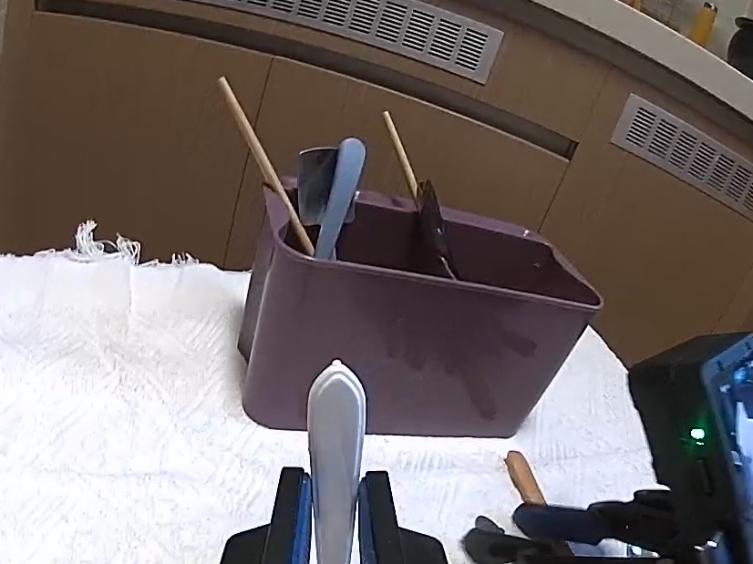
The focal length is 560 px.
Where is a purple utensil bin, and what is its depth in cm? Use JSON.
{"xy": [449, 357], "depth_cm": 28.8}
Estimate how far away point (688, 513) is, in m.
0.150
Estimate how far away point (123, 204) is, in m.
0.894
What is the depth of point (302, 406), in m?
0.290
